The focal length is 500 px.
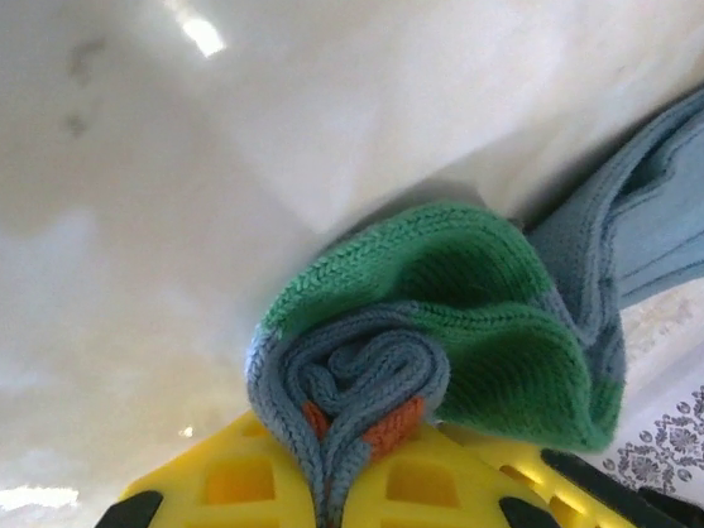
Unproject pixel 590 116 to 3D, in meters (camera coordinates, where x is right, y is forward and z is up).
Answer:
(0.043, 0.092, 0.027)

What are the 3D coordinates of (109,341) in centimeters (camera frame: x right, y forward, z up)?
(-3.2, 6.3, -1.0)

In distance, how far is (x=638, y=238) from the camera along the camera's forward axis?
11.8 centimetres

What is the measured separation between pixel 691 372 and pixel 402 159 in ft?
2.511

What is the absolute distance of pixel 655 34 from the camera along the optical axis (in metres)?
0.085

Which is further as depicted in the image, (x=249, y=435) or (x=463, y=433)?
(x=463, y=433)

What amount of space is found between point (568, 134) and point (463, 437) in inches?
2.85

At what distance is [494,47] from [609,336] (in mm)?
71

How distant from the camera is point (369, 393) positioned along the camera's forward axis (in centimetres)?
7.8

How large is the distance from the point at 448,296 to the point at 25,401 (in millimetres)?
68

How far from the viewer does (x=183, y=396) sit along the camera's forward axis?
0.267ft

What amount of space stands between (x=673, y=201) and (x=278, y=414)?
98mm

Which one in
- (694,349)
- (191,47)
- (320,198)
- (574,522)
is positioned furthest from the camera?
(694,349)

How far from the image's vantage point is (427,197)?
81 millimetres

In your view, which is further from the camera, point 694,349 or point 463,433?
point 694,349

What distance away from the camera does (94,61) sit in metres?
0.039

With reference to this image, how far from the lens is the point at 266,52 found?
0.156ft

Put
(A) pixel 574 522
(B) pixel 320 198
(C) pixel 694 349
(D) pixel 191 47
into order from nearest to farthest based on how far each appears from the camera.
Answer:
(D) pixel 191 47
(B) pixel 320 198
(A) pixel 574 522
(C) pixel 694 349

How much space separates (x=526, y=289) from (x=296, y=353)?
0.137ft

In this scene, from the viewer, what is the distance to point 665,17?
82 millimetres

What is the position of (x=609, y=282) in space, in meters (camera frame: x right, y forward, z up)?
(0.054, 0.107, -0.004)

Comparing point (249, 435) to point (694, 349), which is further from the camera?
point (694, 349)

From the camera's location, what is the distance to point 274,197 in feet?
0.203
